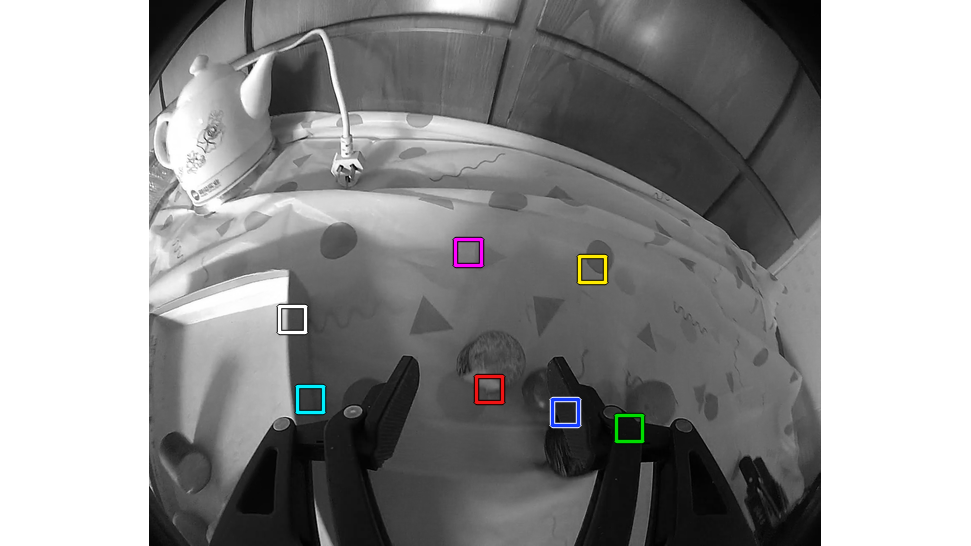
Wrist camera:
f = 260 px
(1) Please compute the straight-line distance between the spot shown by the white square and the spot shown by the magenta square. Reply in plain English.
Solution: Around 12.8 cm, point to point.
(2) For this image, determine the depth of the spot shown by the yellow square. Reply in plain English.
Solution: Its depth is about 21.0 cm.
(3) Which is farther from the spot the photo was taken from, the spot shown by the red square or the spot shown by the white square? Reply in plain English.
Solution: I'd go with the spot shown by the red square.
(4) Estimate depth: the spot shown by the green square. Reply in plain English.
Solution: It's about 6.3 cm away.
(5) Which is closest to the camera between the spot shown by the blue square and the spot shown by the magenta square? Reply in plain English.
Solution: The closer one is the spot shown by the blue square.
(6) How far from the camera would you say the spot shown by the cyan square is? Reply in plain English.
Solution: Roughly 10.8 cm from the viewpoint.
